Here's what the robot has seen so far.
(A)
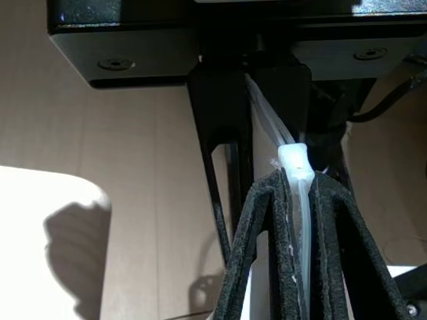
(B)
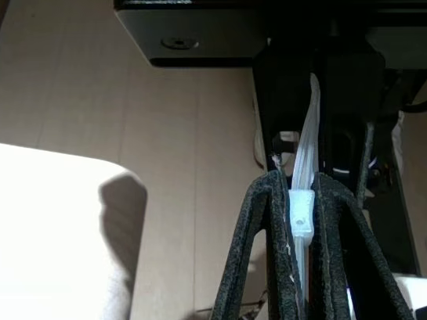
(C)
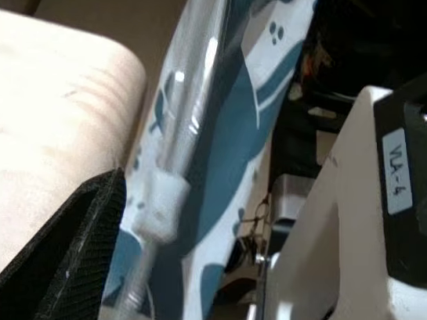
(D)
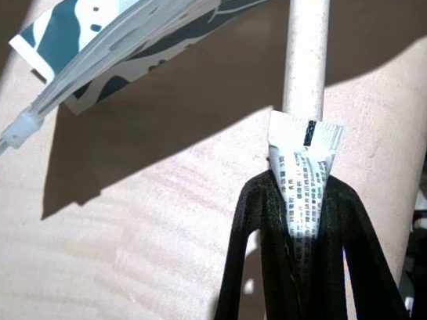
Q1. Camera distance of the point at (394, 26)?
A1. 0.8 ft.

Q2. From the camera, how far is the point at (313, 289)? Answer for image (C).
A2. 1.1 ft.

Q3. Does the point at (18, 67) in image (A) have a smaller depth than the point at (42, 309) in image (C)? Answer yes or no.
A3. No.

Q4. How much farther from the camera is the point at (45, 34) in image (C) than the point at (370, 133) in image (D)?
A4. 0.6 ft.

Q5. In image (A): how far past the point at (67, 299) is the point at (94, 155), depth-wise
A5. 3.4 ft.

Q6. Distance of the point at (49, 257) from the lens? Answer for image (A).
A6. 1.2 ft.

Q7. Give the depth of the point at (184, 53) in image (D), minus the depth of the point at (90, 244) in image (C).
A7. 0.5 ft.

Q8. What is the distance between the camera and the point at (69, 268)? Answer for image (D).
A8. 0.7 ft.

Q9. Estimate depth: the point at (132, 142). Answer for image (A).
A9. 4.7 ft.

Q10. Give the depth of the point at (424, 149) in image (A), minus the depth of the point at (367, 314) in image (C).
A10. 5.2 ft.

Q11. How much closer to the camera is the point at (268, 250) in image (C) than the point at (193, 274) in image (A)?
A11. 2.5 ft.

